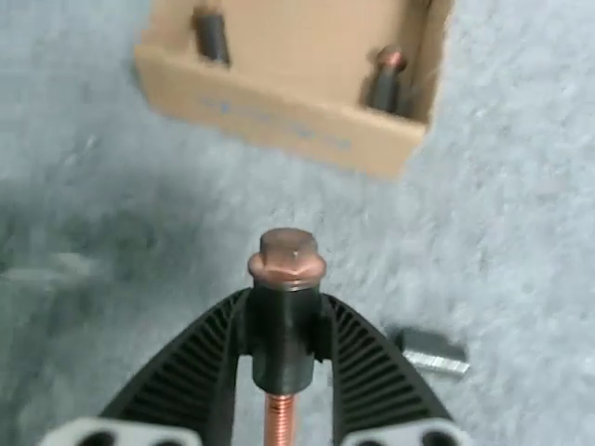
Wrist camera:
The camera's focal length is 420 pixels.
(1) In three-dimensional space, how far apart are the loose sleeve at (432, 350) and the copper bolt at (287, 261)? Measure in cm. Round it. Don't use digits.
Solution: Thirteen centimetres
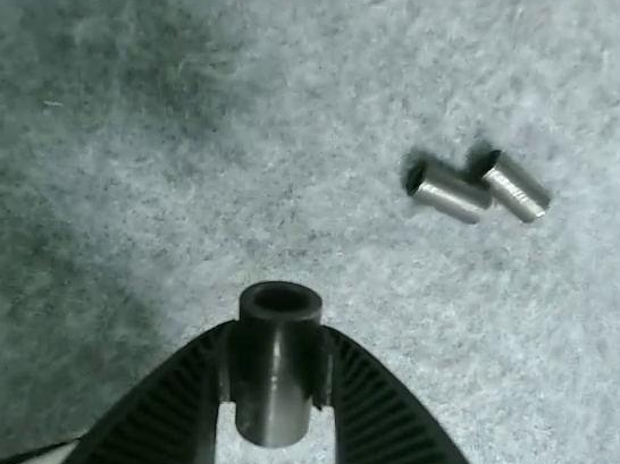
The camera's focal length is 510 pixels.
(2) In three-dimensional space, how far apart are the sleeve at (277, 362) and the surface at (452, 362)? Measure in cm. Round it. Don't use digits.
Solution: Fifteen centimetres
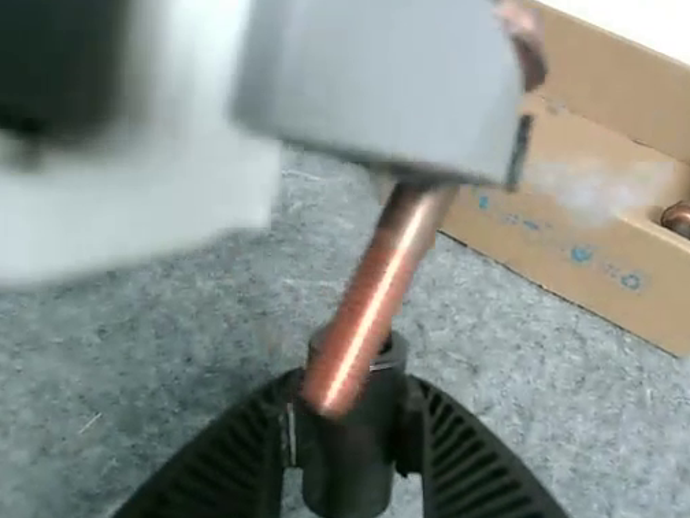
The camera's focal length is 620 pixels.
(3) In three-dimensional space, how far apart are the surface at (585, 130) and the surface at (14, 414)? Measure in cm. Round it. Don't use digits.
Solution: Thirty-one centimetres
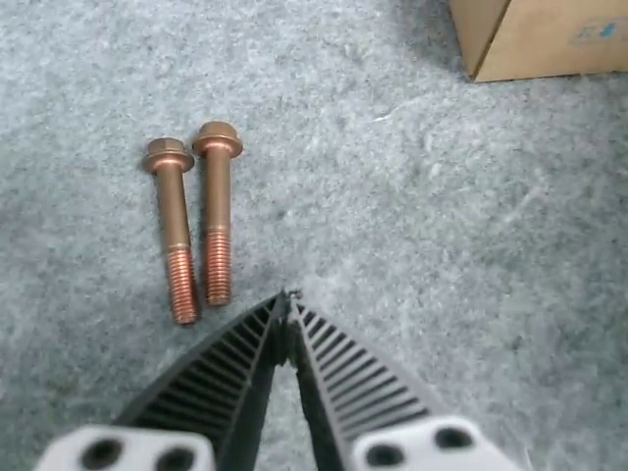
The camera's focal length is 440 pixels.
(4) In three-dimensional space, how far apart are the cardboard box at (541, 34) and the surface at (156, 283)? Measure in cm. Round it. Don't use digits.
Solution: Eighteen centimetres
